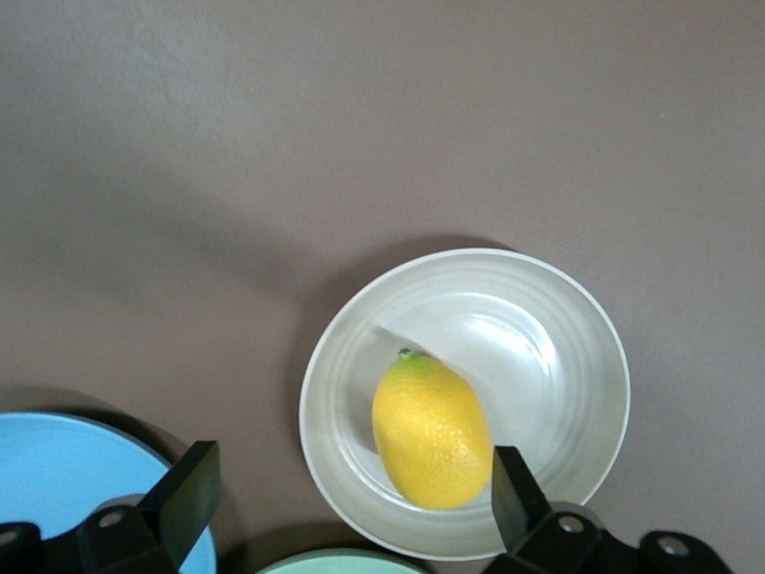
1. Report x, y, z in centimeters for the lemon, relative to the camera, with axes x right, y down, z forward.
(2.4, 7.7, 23.5)
